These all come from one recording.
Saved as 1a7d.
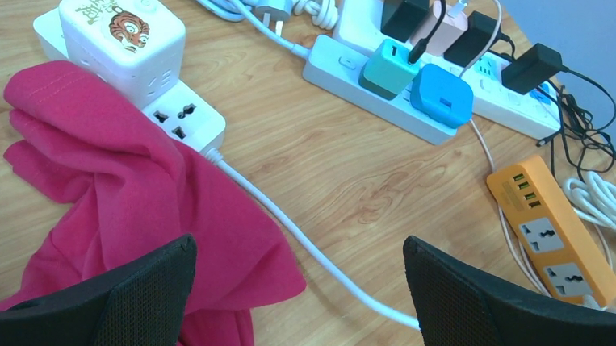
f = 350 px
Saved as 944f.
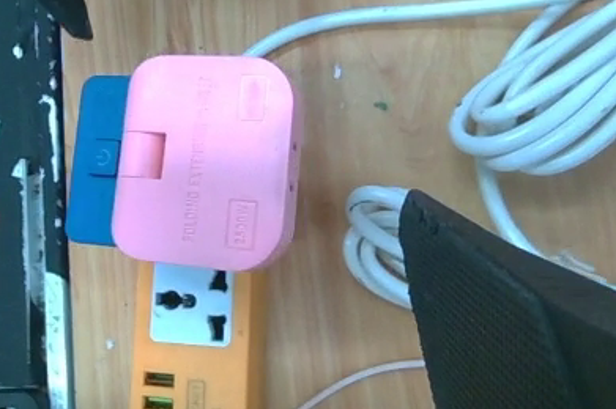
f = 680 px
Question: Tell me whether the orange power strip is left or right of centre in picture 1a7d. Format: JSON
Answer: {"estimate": "right"}

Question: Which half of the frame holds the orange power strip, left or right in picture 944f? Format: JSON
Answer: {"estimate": "left"}

